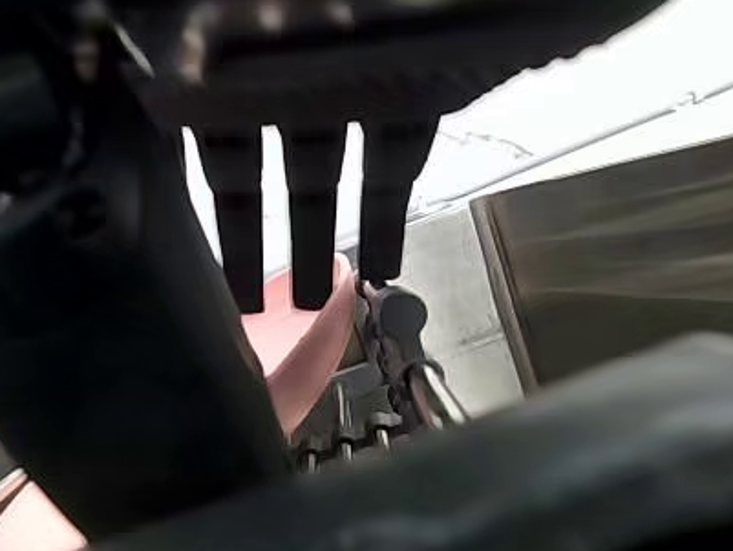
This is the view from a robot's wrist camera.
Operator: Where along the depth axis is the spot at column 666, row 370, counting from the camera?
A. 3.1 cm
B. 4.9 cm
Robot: B
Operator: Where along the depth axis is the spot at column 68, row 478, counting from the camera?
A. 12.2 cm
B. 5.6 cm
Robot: B
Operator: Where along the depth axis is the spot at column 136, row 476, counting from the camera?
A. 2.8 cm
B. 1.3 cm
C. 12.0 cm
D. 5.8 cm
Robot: D
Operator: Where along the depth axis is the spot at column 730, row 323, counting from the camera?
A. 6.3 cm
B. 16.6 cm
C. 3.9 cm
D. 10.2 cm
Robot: B
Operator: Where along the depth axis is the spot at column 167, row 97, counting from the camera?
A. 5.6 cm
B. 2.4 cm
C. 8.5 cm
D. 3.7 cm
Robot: A
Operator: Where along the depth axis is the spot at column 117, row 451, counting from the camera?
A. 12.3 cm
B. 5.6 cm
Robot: B
